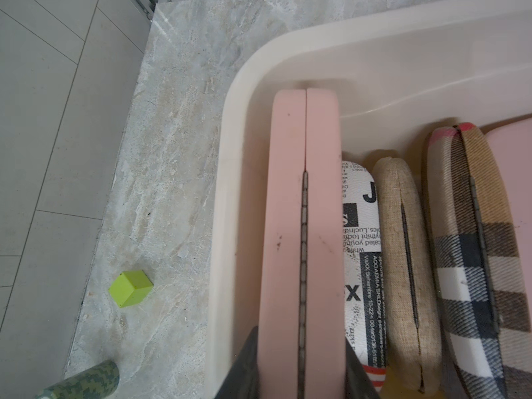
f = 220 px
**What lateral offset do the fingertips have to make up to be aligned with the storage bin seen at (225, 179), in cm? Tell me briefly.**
Close to 3.2 cm to the left.

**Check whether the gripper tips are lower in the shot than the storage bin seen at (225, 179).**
Yes.

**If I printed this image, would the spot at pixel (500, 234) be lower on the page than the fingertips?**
No.

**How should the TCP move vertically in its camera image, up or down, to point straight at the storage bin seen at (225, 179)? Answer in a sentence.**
Shift up.

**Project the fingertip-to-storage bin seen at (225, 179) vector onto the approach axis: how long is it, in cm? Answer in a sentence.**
I'd say 3.6 cm.

